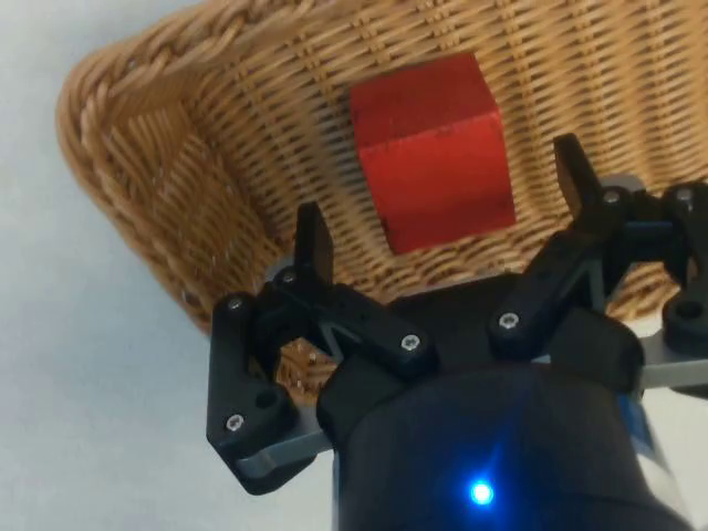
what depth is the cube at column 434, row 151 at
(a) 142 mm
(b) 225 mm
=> (b) 225 mm
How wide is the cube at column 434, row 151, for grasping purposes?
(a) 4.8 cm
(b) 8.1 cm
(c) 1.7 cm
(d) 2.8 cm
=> (a) 4.8 cm
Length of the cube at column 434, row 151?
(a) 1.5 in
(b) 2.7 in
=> (b) 2.7 in
